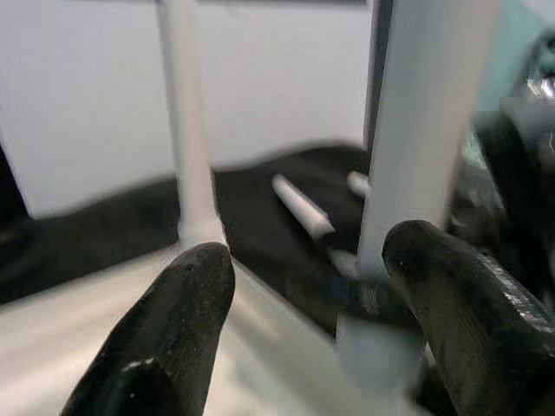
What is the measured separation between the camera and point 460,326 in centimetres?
6.7

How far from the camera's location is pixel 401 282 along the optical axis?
0.10 m

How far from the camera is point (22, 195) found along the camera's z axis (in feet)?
1.94

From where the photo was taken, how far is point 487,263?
72 millimetres

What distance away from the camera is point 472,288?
6.7 cm

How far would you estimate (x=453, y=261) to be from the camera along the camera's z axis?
0.07m

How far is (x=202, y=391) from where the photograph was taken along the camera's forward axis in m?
0.07

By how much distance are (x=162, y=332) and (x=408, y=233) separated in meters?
0.07

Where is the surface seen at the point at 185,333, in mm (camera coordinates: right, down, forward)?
(-18, 23, 65)

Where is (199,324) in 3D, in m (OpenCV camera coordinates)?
(-0.017, 0.024, 0.071)

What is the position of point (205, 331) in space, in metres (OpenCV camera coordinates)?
(-0.016, 0.026, 0.073)

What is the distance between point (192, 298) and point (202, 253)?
0.02 meters

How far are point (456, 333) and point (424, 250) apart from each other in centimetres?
2.2

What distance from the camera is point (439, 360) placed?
7.6 cm

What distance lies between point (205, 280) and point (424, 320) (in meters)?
0.05

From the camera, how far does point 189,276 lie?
0.08 m
